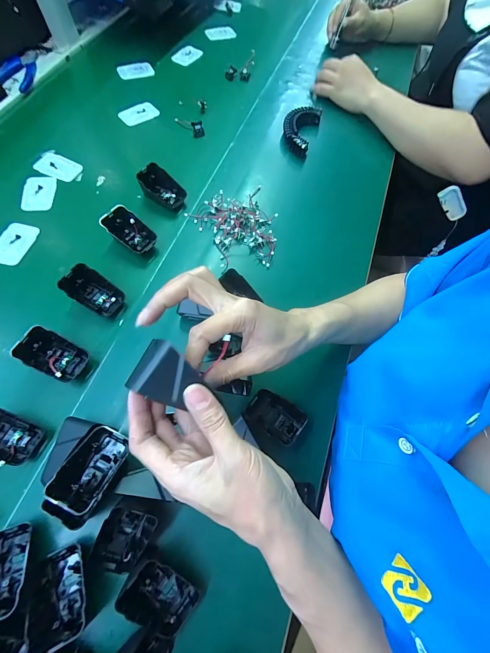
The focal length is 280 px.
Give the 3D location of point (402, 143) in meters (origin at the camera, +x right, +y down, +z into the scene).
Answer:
(0.303, -0.350, 0.527)

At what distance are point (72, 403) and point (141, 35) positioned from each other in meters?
0.943

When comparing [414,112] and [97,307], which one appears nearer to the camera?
[97,307]

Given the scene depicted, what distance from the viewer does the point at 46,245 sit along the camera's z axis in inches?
17.58

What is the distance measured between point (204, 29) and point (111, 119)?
1.035 feet

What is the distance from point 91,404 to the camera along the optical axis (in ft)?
1.144

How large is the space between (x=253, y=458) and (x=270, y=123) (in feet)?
2.012

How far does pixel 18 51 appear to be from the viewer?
0.625 m

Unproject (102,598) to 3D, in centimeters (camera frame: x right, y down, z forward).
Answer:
(-13.6, 26.4, 28.3)

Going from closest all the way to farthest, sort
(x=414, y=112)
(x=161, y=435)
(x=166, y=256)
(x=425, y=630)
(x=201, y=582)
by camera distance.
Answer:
(x=425, y=630), (x=161, y=435), (x=201, y=582), (x=166, y=256), (x=414, y=112)

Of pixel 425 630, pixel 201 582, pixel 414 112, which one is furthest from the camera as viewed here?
pixel 414 112

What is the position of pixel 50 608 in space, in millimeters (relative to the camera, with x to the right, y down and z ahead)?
(-172, 253, 265)

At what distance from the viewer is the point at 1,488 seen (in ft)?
1.071

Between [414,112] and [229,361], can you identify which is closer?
[229,361]

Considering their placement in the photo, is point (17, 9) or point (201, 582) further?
point (17, 9)

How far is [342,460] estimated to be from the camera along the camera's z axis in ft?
0.732

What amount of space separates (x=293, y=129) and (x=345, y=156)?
121 mm

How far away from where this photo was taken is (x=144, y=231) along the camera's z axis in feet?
1.406

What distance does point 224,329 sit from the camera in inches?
8.67

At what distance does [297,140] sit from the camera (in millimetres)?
517

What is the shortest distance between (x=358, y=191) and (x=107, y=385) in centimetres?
56.2

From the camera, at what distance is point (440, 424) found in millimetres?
166

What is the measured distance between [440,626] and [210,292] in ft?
0.797
